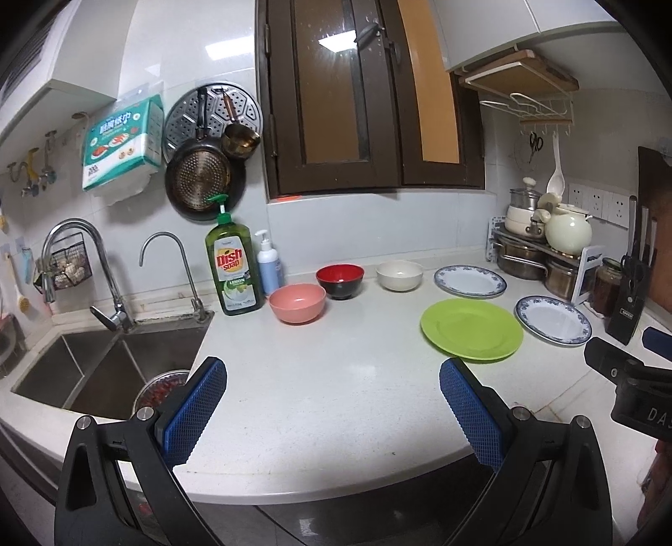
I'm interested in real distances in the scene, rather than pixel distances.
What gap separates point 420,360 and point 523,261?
498mm

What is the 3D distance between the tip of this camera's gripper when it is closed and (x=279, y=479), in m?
0.22

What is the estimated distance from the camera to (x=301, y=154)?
2.111 feet

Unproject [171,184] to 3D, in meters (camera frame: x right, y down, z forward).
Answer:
(-0.408, -0.255, 0.524)

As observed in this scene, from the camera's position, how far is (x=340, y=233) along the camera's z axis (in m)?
0.70

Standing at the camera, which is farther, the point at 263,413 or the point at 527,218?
the point at 527,218

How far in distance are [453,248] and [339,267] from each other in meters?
0.40

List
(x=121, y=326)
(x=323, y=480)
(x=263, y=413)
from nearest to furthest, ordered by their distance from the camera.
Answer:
1. (x=323, y=480)
2. (x=263, y=413)
3. (x=121, y=326)

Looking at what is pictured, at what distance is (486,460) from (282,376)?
37.7cm

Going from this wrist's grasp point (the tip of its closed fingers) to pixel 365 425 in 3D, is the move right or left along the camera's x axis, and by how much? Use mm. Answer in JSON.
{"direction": "right", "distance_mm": 42}

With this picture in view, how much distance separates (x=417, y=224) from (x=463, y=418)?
71.4cm

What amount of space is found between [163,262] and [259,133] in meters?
0.45

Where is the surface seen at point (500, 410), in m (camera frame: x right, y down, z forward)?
(0.057, 0.043, 0.067)

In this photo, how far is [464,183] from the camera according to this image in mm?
765

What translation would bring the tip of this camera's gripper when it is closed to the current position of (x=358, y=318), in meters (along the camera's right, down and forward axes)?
(0.056, 0.036, 0.426)

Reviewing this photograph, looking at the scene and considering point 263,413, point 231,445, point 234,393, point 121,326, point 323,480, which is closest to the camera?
point 323,480

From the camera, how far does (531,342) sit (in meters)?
0.39

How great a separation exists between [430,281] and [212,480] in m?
0.69

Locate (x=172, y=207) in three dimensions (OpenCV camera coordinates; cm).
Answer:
(-43.7, -21.1, 58.0)

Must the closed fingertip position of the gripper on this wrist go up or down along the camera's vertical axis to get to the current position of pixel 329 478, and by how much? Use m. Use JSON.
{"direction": "down", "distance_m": 0.184}

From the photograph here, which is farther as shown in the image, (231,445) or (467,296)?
(467,296)

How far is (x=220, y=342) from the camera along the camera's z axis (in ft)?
1.65

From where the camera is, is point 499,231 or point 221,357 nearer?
point 221,357

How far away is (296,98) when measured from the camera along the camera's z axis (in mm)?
573

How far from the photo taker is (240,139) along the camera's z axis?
50.9 centimetres

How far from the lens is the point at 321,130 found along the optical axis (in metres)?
0.64

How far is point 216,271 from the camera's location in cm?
55.1
